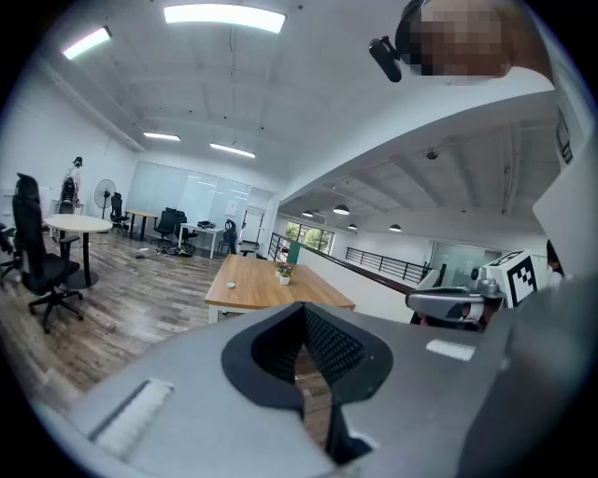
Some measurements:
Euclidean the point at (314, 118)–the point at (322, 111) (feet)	0.9
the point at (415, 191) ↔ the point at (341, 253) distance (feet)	17.5
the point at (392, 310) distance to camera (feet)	2.3
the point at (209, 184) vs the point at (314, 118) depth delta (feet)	4.1
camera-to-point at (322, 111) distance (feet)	7.8
